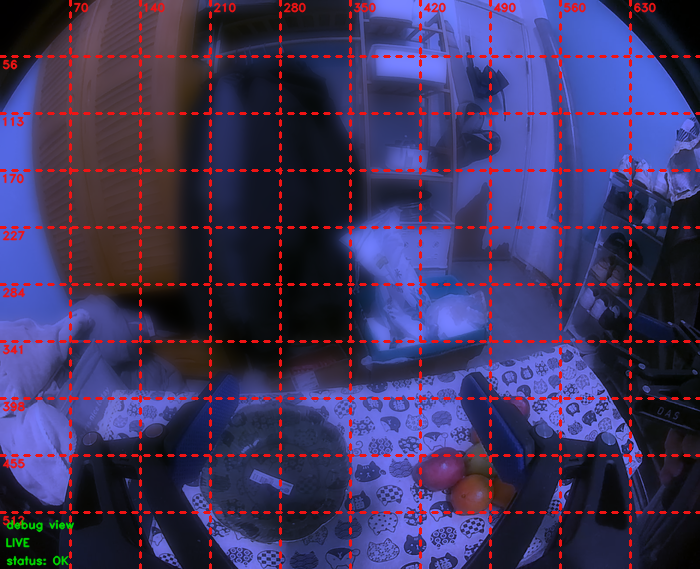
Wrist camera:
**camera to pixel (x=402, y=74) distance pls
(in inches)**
22 inches

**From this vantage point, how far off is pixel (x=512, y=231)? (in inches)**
68 inches

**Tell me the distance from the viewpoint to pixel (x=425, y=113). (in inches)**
35 inches

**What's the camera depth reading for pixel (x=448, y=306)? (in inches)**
27 inches

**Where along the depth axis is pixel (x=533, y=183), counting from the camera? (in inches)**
57 inches

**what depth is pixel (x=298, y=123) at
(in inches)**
21 inches

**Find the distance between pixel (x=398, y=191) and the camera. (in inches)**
39 inches

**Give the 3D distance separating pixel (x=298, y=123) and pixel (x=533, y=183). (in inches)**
69 inches

